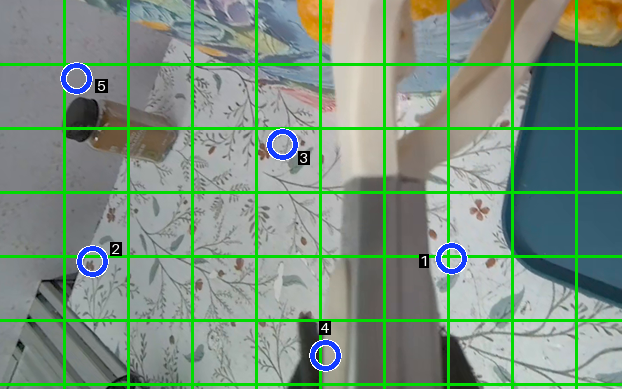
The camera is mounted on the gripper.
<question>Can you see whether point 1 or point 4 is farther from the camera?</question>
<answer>point 1</answer>
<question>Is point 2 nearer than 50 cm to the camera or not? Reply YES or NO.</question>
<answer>NO</answer>
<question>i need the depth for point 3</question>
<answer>48.5 cm</answer>
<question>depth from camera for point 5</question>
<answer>64.8 cm</answer>
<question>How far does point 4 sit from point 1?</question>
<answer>30.4 cm</answer>
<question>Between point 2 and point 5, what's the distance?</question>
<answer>21.7 cm</answer>
